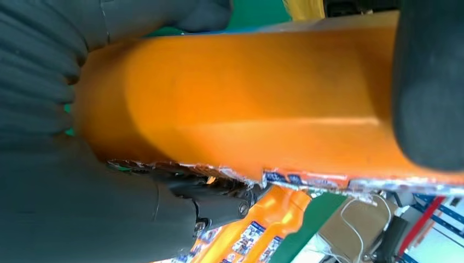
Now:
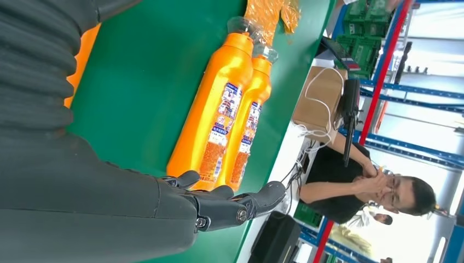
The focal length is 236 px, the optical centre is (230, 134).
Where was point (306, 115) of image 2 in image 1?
[334, 235]
